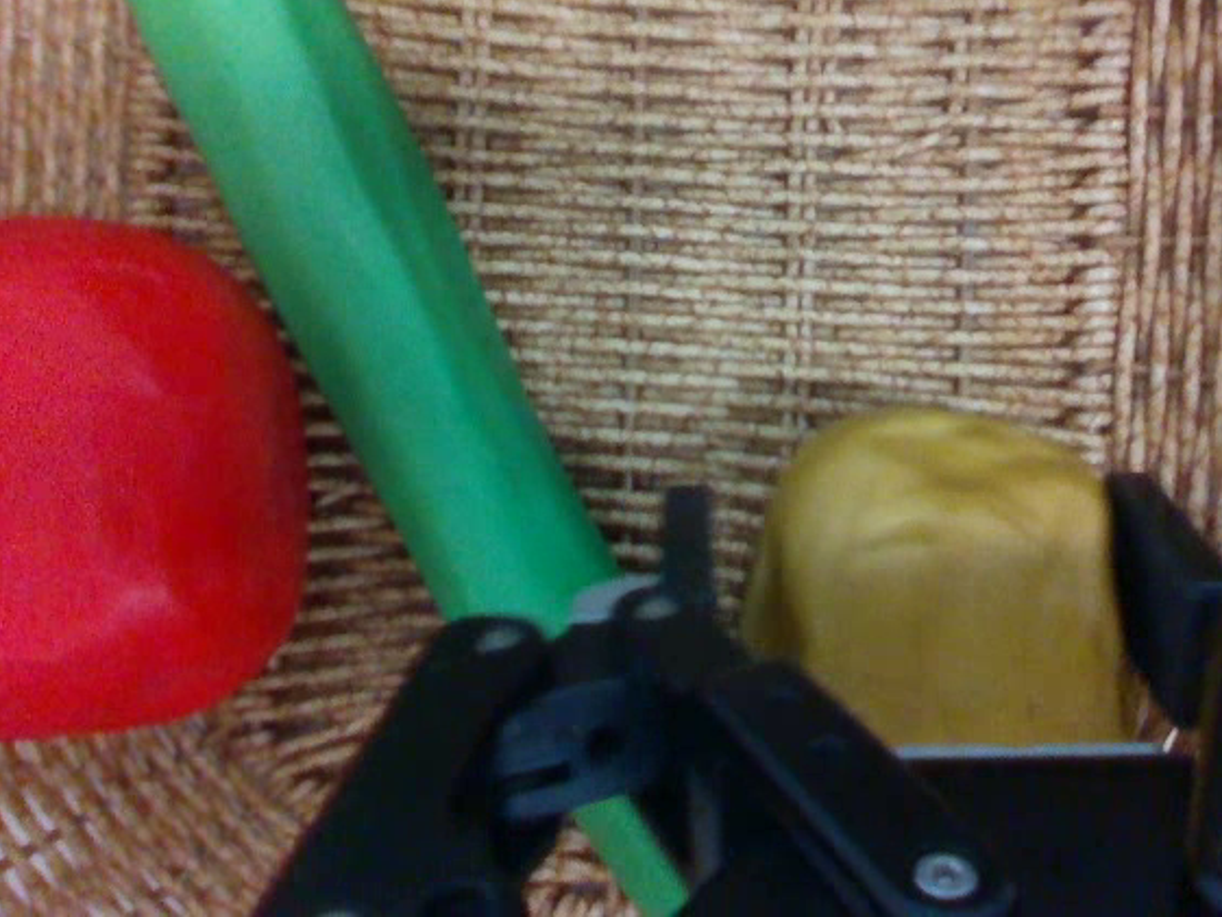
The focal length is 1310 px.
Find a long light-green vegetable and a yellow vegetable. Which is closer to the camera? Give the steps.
Long light-green vegetable: at (347, 286), depth: about 20.6 cm
Yellow vegetable: at (935, 569), depth: about 17.8 cm
Depths: 17.8 < 20.6
Answer: yellow vegetable
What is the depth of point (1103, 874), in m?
0.103
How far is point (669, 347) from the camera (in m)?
0.229
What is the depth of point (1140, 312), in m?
0.222
